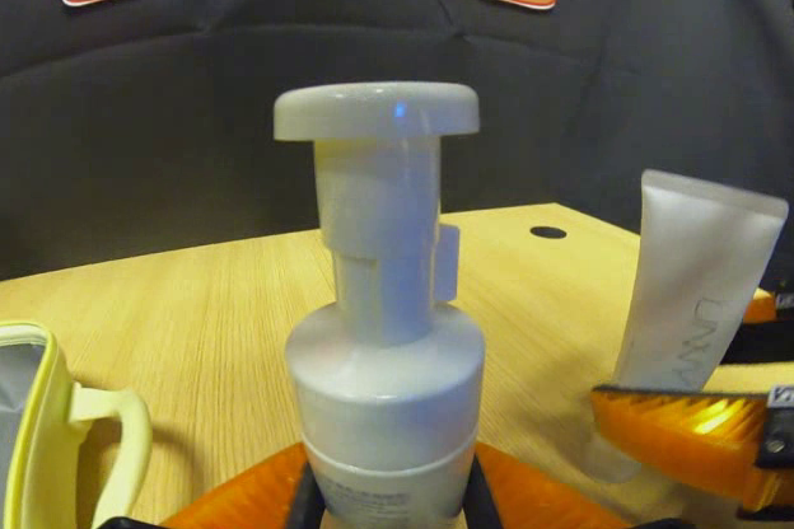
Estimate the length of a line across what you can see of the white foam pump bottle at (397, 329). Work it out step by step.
Actual span ≈ 4.4 cm
Opposite edges: (291, 332), (478, 328)
Apparent span = √((478 - 291)² + (332 - 328)²) = 187 px
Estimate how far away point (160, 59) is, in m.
0.356
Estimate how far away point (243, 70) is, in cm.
41.2
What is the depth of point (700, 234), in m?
0.121
